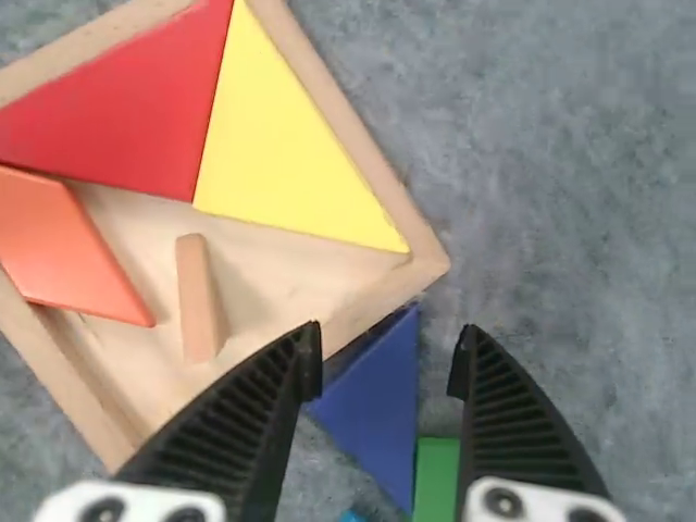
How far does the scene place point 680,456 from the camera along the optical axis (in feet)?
0.603

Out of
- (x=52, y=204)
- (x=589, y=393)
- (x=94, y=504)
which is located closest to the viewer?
(x=94, y=504)

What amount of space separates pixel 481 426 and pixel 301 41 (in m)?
0.127

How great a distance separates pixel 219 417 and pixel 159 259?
0.074 meters

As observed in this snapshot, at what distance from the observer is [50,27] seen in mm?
150

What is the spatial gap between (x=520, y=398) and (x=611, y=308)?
0.102m

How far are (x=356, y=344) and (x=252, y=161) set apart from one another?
67 millimetres

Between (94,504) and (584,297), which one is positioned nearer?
(94,504)

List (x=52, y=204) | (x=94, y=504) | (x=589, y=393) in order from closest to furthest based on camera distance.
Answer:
(x=94, y=504) → (x=52, y=204) → (x=589, y=393)

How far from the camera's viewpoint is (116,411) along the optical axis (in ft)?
0.477

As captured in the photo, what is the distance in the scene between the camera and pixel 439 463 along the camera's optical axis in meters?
0.161

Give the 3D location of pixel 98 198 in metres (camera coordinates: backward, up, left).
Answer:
(-0.148, 0.019, 0.078)

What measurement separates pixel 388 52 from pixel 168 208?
0.090 m

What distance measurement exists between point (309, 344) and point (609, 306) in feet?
0.398

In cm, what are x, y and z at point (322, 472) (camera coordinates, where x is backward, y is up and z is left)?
(-16.1, -6.9, 1.2)

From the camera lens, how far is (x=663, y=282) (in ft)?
0.605

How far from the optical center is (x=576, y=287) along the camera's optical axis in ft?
0.585

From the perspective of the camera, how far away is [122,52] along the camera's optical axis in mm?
145

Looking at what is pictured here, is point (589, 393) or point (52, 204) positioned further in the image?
point (589, 393)

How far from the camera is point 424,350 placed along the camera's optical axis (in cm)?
16.8

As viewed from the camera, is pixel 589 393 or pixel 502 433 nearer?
pixel 502 433

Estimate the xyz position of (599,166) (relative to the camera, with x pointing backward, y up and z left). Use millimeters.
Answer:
(-181, 35, -89)

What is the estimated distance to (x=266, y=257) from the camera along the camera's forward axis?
0.156m
